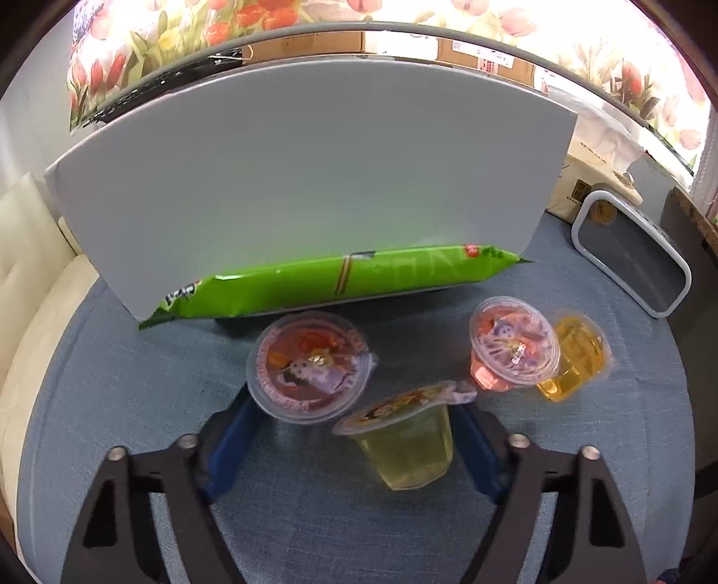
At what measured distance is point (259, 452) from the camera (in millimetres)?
104

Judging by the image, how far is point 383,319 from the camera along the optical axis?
14.7 centimetres

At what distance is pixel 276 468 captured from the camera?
100 millimetres

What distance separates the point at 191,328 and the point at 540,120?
0.743ft

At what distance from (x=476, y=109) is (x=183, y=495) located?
0.172 meters

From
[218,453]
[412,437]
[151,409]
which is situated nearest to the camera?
[218,453]

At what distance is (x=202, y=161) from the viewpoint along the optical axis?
0.085 metres

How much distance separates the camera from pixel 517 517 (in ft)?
0.143

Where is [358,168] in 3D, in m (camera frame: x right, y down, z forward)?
(0.002, -0.060, 0.106)

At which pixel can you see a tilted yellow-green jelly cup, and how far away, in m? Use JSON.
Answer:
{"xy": [404, 444], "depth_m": 0.088}

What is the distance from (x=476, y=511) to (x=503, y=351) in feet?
0.234

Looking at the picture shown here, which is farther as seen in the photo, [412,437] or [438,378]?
[438,378]

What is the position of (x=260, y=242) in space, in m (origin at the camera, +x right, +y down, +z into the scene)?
(-0.046, -0.033, 0.125)

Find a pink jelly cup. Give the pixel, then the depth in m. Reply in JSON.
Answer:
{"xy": [511, 350], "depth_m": 0.102}

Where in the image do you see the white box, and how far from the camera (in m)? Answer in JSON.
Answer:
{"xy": [314, 179], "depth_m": 0.106}

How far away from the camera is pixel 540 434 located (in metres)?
0.104

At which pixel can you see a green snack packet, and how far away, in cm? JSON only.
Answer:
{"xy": [341, 278], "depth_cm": 8.7}

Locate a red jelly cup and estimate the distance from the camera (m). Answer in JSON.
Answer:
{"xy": [309, 368], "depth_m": 0.098}

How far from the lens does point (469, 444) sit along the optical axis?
0.083 metres

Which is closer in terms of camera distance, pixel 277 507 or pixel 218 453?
pixel 218 453

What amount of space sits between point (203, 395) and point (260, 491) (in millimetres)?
56

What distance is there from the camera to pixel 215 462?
0.211 feet
